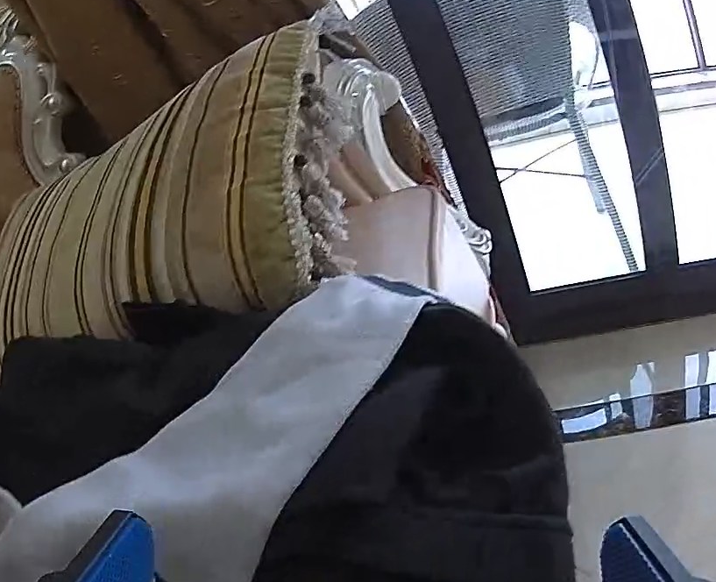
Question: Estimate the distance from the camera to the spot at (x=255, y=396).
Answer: 22.4 cm.

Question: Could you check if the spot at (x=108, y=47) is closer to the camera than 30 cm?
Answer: Nope.

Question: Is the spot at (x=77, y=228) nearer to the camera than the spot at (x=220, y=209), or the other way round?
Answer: The spot at (x=220, y=209).

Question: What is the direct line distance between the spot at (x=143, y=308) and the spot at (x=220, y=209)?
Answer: 8.8 cm.

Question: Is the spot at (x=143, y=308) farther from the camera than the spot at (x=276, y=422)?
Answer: Yep.

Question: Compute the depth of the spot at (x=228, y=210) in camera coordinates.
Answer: 35.0 cm.

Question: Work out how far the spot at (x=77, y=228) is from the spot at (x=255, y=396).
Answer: 30.2 cm.

